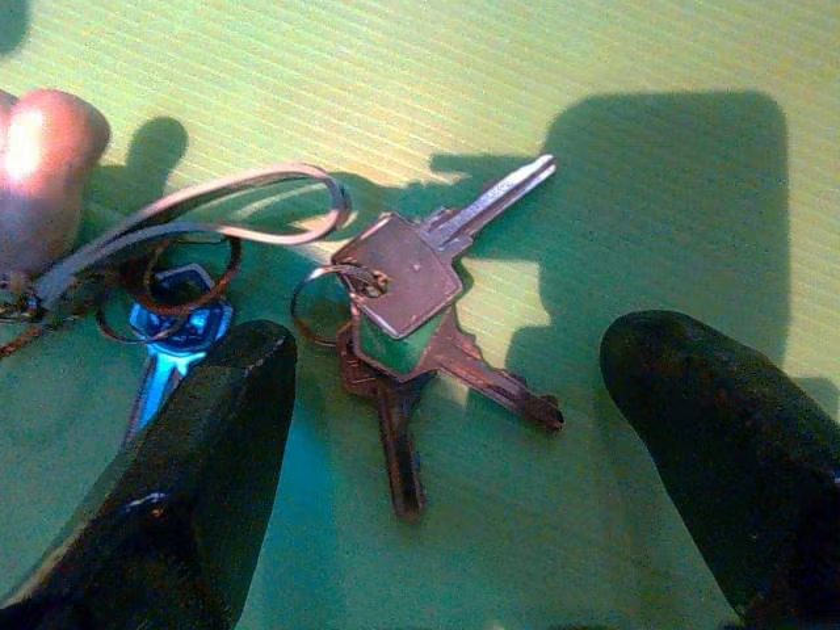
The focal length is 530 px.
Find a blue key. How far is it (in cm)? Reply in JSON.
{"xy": [173, 355], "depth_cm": 10.2}
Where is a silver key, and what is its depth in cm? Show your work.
Position in the image: (412, 255)
Edge pixels: (358, 305), (549, 155)
Size in the image = √((549 − 358)² + (305 − 155)²) = 243 px
Real size ≈ 4.8 cm
Depth = focal length × real size / size in the image = 530 × 4.8 / 243 = 10.5 cm
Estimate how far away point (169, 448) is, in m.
0.06
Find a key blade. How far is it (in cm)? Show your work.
Position in the image: (450, 226)
Edge pixels: (430, 241), (555, 172)
Size in the image = √((555 − 430)² + (241 − 172)²) = 143 px
Real size ≈ 2.9 cm
Depth = focal length × real size / size in the image = 530 × 2.9 / 143 = 10.7 cm
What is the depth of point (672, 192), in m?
0.11
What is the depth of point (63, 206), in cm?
9.2
